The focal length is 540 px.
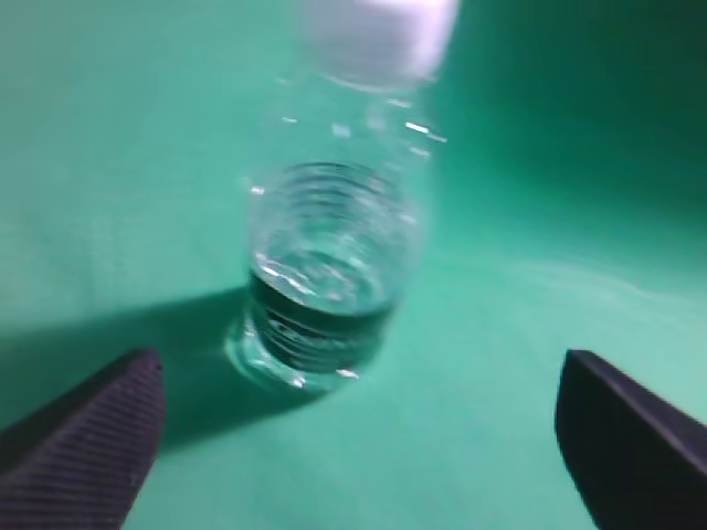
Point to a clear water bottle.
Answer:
[325,276]

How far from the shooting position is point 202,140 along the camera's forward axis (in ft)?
1.032

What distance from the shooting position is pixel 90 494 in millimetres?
91

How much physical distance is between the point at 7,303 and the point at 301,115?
0.614 feet

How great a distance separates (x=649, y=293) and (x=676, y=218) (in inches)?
2.61

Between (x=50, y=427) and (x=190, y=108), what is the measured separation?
0.892 feet

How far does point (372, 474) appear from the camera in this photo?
0.741 feet

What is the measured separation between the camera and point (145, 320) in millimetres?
248

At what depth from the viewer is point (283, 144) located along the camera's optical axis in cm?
32.3

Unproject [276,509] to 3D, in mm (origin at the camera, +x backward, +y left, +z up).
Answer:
(-214, 30, -103)

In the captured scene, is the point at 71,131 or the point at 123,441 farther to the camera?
the point at 71,131

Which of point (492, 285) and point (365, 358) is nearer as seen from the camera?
point (365, 358)

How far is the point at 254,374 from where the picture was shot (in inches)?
9.50

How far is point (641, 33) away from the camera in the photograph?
1.472 feet

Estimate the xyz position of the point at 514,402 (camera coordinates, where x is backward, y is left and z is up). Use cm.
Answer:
(-25.2, -7.4, -7.2)

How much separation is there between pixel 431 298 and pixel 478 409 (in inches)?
2.28

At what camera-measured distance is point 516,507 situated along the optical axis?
22.7cm

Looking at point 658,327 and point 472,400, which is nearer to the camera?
point 472,400
